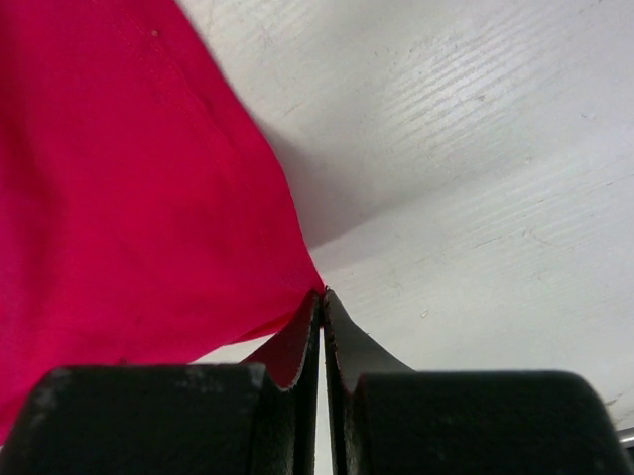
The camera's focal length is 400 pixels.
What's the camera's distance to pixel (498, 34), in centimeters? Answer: 12.9 centimeters from the camera.
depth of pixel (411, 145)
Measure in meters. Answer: 0.151 meters or so.
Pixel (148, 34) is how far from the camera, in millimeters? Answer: About 135 millimeters.
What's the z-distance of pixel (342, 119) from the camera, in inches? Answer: About 5.8 inches.
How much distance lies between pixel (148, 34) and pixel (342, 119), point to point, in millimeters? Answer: The distance is about 72 millimeters.
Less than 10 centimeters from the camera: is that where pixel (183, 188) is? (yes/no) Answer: No
